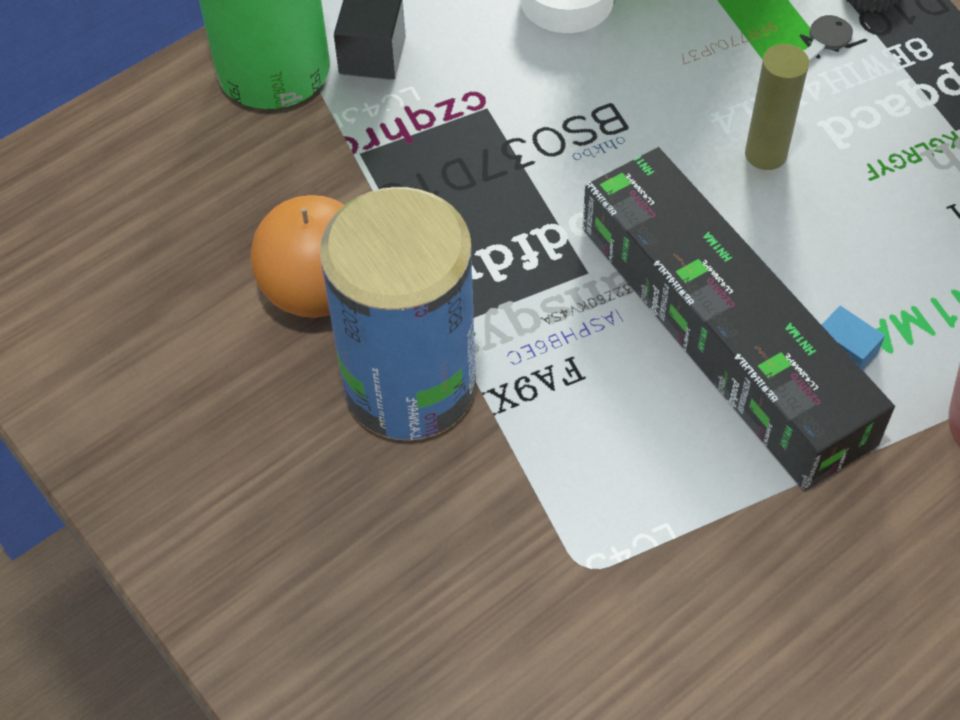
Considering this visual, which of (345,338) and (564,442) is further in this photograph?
(564,442)

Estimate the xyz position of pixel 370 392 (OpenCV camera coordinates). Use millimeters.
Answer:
(-51, 15, 718)

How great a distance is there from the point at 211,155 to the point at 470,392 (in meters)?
0.220

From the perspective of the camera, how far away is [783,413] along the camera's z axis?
71.4 centimetres

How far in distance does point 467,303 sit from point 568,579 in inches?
5.43

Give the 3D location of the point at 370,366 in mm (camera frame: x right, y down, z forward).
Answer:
(-50, 3, 697)

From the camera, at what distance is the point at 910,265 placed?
80.5cm

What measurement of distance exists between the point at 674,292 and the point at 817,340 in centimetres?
7.3

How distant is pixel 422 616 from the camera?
0.704 metres

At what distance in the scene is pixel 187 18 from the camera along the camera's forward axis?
52.27 inches

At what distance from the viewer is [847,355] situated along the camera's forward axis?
2.393 ft

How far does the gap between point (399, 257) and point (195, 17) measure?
0.748m

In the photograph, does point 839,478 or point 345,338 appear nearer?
point 345,338

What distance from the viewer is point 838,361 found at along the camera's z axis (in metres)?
0.728

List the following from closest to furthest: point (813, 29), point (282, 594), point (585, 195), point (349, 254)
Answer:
point (349, 254)
point (282, 594)
point (585, 195)
point (813, 29)

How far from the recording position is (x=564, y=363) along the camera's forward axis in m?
0.776

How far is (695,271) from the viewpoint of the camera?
75.7 cm

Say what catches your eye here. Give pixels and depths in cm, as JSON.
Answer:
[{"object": "block", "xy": [370, 37], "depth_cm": 85.5}, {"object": "box", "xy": [735, 318], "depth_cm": 74.2}]
